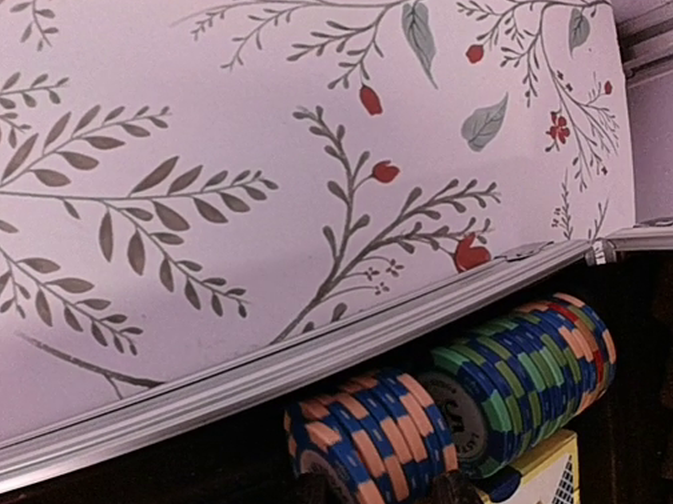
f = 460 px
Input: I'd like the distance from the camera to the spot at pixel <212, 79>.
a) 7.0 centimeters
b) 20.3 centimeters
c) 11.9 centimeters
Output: c
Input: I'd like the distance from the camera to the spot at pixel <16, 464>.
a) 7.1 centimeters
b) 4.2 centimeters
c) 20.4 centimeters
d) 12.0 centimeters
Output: a
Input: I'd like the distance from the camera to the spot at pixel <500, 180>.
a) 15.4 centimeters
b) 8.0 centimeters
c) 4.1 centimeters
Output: a
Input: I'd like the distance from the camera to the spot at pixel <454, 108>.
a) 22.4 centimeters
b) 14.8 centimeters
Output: b
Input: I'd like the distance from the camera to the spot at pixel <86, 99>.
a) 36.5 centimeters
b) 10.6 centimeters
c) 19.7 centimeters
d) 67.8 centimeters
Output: b
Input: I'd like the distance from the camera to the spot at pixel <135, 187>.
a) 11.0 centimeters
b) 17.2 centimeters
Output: a
